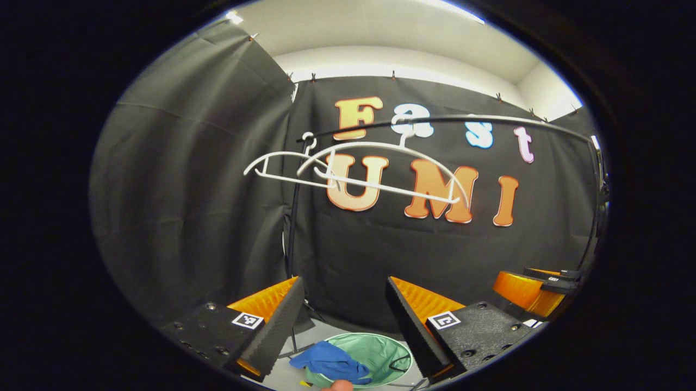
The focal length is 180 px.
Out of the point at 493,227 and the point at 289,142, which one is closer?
the point at 493,227

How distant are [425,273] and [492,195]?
22.87 inches

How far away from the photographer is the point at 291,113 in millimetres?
978

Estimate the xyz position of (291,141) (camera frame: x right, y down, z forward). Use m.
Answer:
(-0.335, -0.390, 0.964)

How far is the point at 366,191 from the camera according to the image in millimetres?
859

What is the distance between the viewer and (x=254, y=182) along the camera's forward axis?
0.814 meters

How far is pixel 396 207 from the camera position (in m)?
0.816

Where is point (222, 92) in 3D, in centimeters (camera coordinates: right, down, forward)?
(-53.5, -51.9, 46.1)

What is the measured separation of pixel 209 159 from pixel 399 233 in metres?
0.944

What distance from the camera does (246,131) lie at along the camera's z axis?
707 millimetres

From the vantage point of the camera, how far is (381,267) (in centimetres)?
83.6

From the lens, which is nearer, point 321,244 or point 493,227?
point 493,227

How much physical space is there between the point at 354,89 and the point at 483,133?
31.87 inches

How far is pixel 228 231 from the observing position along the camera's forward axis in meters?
0.653

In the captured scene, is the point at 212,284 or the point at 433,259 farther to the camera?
the point at 433,259

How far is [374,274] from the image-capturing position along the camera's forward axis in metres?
0.845

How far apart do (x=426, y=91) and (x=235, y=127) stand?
1.085 meters
